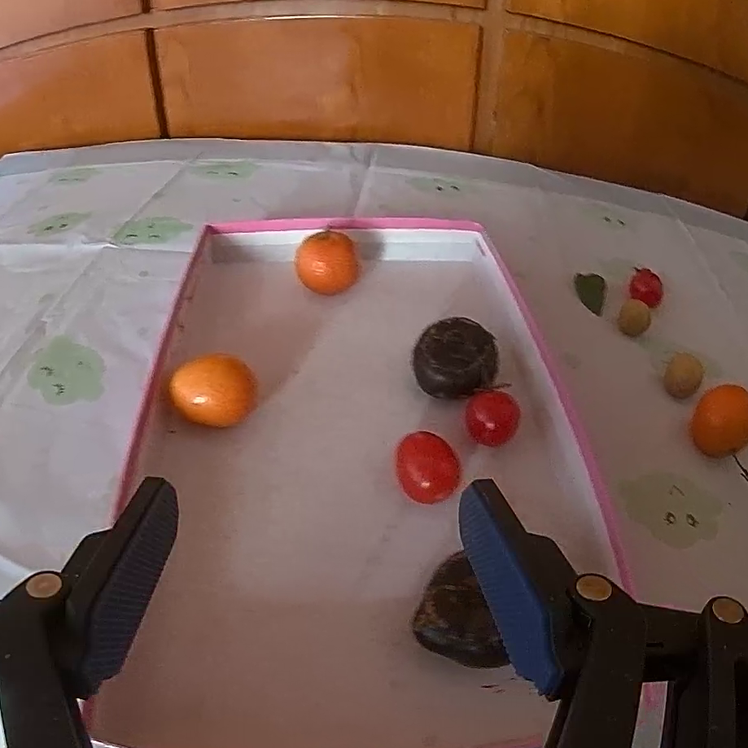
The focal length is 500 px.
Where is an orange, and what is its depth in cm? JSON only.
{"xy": [216, 389], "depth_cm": 21.8}
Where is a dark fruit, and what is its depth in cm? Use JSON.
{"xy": [447, 612], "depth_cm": 14.6}
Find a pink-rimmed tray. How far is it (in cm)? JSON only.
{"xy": [518, 365], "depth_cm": 25.8}
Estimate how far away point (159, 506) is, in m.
0.096
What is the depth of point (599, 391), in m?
0.254
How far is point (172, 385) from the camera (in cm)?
22.2
